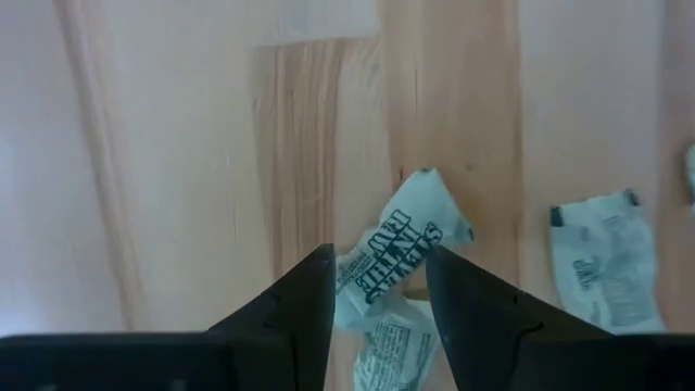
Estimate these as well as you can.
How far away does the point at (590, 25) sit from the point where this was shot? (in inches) 4.2 in, roughly.
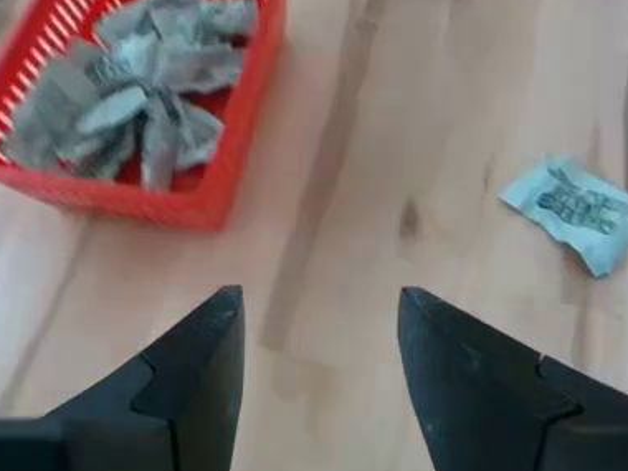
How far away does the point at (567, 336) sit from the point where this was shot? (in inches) 8.1 in, roughly.
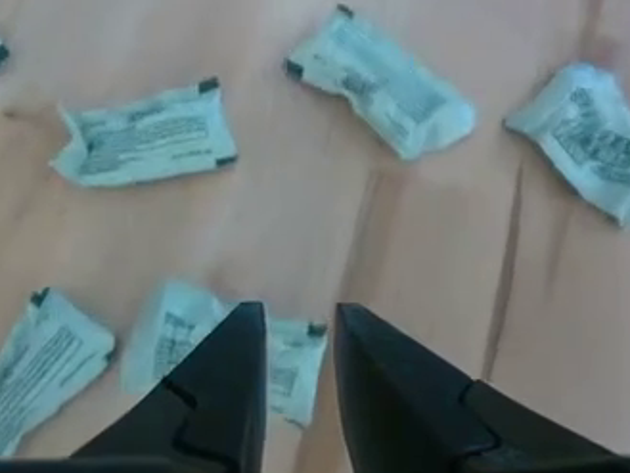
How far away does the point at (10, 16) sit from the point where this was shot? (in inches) 8.1 in, roughly.
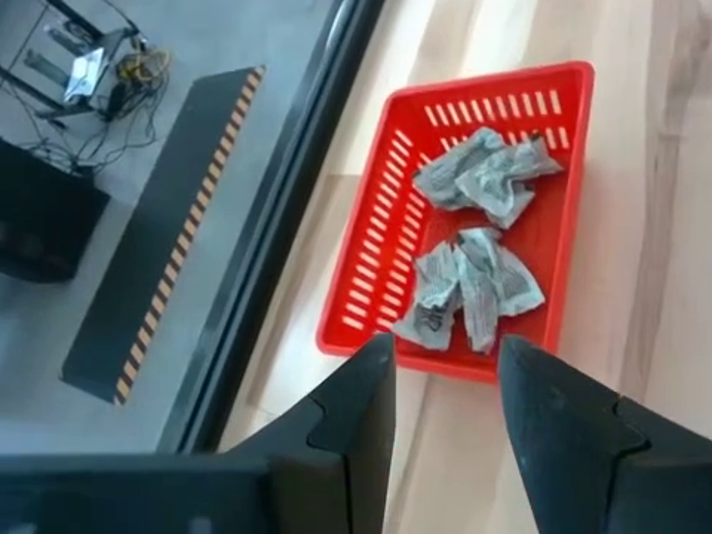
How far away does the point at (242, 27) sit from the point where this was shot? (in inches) 93.7 in, roughly.
